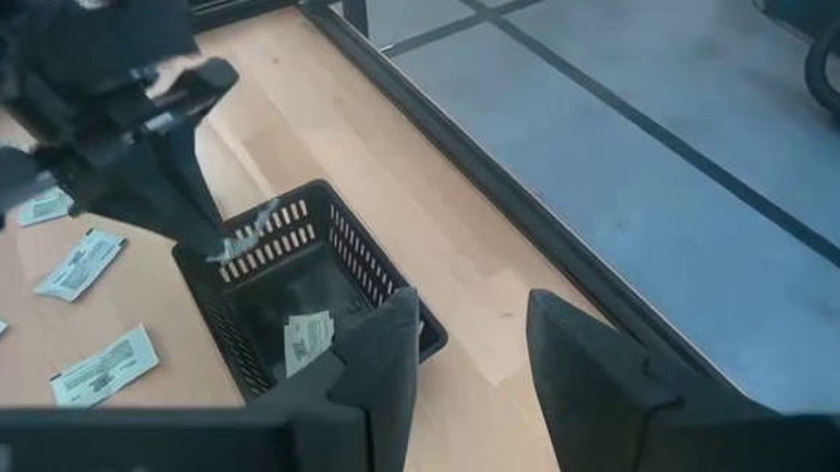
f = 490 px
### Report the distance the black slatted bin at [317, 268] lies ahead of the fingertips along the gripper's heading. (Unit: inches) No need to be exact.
Close to 9 in.

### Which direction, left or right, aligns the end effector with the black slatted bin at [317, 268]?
For the black slatted bin at [317, 268], it's left.

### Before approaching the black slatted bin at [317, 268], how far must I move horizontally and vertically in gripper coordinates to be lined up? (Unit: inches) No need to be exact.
Go 4 in to the left and 4 in down.

